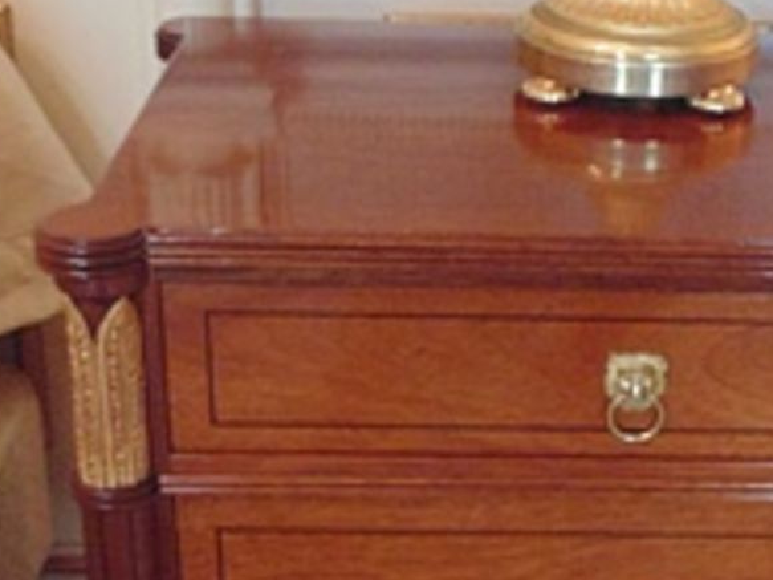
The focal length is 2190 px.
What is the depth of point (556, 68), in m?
1.254
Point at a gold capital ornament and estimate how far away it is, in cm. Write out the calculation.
Location: (109, 397)
Opposite edges: (109, 305), (114, 489)
Apparent span = sqrt((114 - 109)^2 + (489 - 305)^2) = 184 px
Actual span ≈ 9.2 cm
Distance from the camera = focal length * actual span / apparent span = 2190 * 9.2 / 184 = 109.5 cm
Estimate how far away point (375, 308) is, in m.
1.092
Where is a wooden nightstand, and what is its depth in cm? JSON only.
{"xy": [603, 522], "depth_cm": 115.8}
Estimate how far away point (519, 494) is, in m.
1.147
